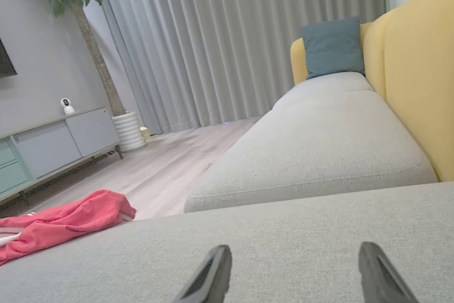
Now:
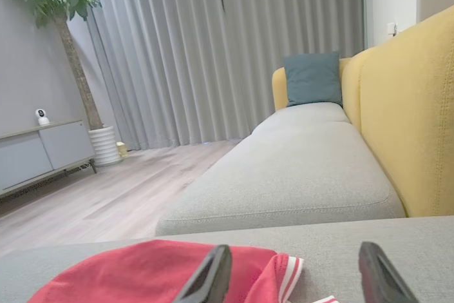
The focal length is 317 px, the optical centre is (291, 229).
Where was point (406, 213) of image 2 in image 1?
[439, 178]
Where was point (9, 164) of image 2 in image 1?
[41, 154]
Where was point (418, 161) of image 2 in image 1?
[453, 122]
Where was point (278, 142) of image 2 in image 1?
[300, 114]
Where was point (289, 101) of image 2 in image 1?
[309, 73]
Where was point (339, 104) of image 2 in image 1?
[361, 72]
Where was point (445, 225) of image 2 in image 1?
out of view
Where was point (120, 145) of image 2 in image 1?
[143, 130]
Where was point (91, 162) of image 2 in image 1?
[116, 148]
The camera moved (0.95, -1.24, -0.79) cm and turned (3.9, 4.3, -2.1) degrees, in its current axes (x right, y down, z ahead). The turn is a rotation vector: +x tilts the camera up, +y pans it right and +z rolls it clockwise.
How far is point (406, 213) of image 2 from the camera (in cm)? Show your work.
Match in image 1: (439, 178)
Lens distortion: small
With the camera's turn undone = (439, 178) rotated by (-3.9, -4.3, 2.1) degrees = (411, 206)
Disparity in y = 206 − 213 = -7 px, too small to triangulate
Depth ≈ 69.7 cm
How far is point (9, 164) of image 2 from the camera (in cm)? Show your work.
Match in image 1: (41, 154)
Lens distortion: too large to triangulate
Depth ≈ 214.5 cm
